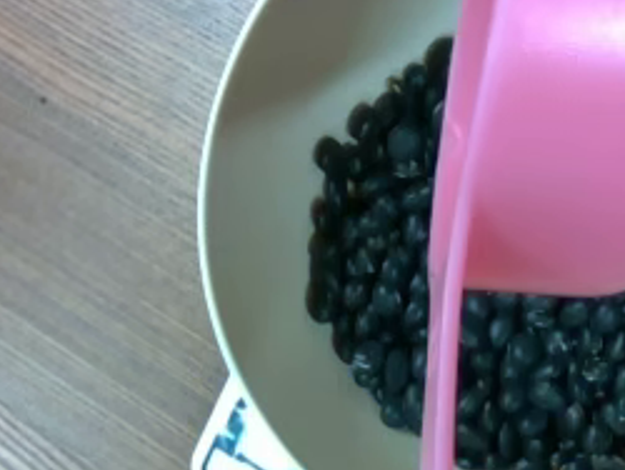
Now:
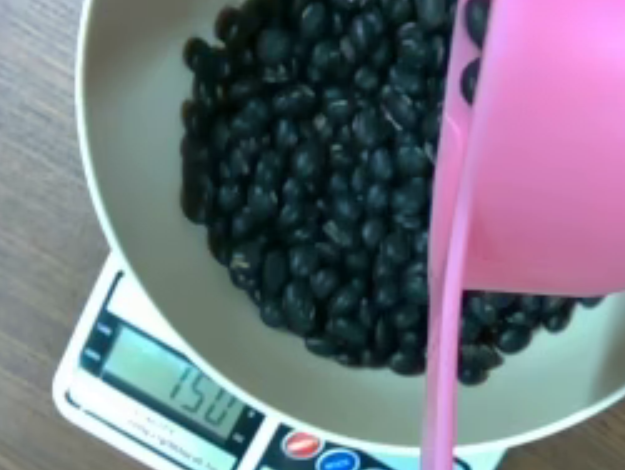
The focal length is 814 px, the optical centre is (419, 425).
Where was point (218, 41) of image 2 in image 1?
[350, 138]
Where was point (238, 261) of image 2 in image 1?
[360, 362]
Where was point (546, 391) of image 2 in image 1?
out of view
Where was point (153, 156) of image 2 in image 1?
[278, 258]
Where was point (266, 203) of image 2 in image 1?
[390, 303]
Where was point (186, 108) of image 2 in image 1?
[316, 206]
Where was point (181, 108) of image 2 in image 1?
[311, 206]
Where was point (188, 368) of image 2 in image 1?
hidden
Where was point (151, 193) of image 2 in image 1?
[273, 297]
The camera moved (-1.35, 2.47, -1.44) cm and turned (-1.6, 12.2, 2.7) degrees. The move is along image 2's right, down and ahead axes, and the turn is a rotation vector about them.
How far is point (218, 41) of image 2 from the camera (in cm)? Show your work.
In image 1: (350, 138)
Lens distortion: small
With the camera's turn undone = (350, 138) rotated by (1.6, -12.2, -2.7) degrees = (153, 107)
Disparity in y = 107 - 41 = 66 px
Pixels from centre = 107 - 425 = -318 px
Depth = (focal length * move down - pixels from centre * move ahead) / disparity = (814 * 2.47 - (-318) * (-1.44)) / 66 = (2010.58 - 457.92) / 66 = 1552.66 / 66 = 23.5 cm
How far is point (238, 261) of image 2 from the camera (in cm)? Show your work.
In image 1: (360, 362)
Lens distortion: small
With the camera's turn undone = (360, 362) rotated by (1.6, -12.2, -2.7) degrees = (176, 343)
Disparity in y = 343 - 261 = 82 px
Pixels from centre = 343 - 425 = -82 px
Depth = (focal length * move down - pixels from centre * move ahead) / disparity = (814 * 2.47 - (-82) * (-1.44)) / 82 = (2010.58 - 118.08) / 82 = 1892.5 / 82 = 23.1 cm
